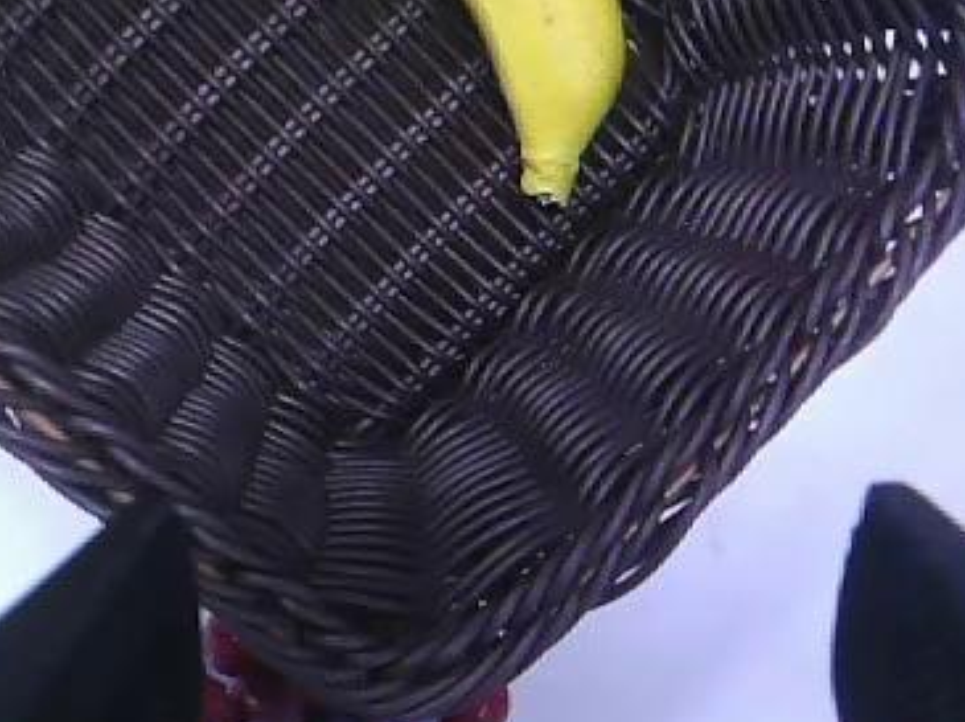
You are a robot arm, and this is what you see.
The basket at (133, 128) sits 21.5cm from the gripper's fingertips.
